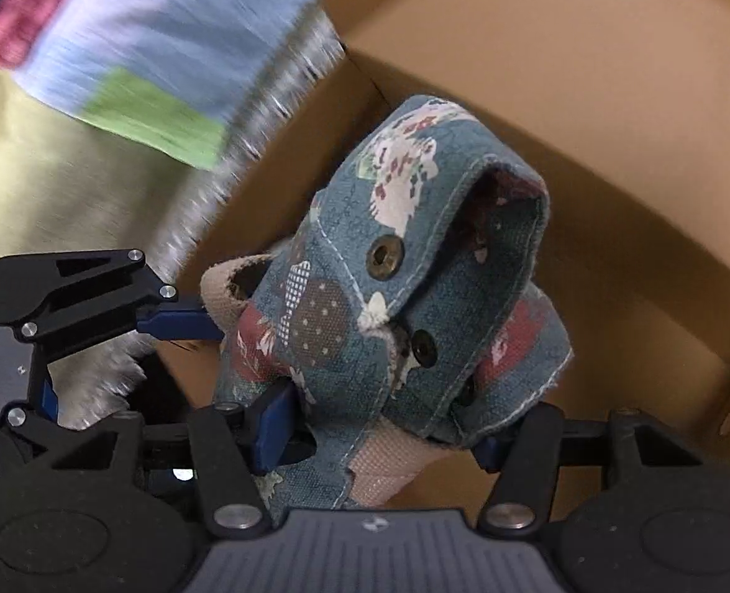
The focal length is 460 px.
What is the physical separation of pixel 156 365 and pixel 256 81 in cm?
26.6

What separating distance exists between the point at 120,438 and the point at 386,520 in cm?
5.3

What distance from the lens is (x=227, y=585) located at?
0.04 metres

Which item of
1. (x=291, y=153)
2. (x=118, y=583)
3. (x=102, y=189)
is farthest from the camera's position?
(x=102, y=189)

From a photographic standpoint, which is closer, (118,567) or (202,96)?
(118,567)

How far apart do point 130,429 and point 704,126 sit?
0.876 feet

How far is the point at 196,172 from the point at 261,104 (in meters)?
0.09

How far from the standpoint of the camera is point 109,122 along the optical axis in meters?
0.31

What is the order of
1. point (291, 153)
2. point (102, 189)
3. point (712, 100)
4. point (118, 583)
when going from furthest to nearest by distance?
point (102, 189) → point (291, 153) → point (712, 100) → point (118, 583)

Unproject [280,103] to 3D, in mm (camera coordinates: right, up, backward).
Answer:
(-83, 187, -418)

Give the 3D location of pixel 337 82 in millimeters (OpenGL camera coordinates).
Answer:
(-18, 134, -269)

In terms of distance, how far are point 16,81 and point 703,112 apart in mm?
487

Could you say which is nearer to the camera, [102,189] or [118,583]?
[118,583]

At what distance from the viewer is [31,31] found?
0.845 feet

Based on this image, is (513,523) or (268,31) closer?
(513,523)

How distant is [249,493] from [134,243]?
392mm

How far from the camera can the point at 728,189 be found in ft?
0.55

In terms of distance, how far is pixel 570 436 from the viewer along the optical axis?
86 millimetres

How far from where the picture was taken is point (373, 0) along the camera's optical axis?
25.1 centimetres

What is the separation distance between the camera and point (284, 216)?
300 millimetres

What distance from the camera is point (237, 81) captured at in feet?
1.22

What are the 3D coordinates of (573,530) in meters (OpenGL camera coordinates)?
(0.027, -0.031, -0.051)

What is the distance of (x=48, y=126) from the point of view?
0.929 feet
